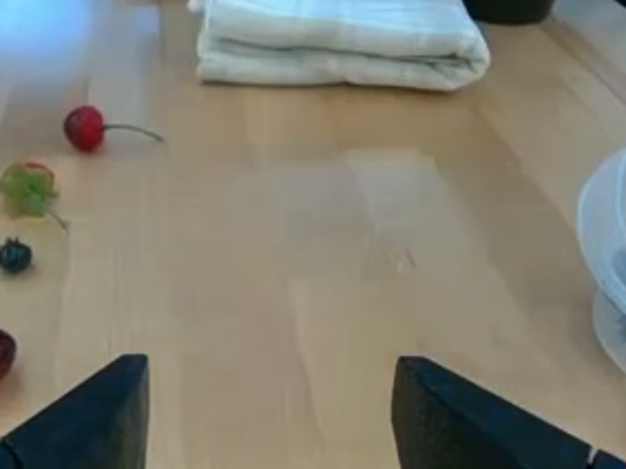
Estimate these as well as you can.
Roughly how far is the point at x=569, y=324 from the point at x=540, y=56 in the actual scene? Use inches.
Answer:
Roughly 10.8 in in a straight line.
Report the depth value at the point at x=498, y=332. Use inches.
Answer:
Depth: 11.6 in.
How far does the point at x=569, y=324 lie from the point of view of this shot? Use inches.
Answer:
I'd say 11.9 in.
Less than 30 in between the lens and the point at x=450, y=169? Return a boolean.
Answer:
True
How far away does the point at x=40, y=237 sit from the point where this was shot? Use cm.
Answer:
30.8 cm or so.
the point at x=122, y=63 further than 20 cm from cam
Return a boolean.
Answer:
True
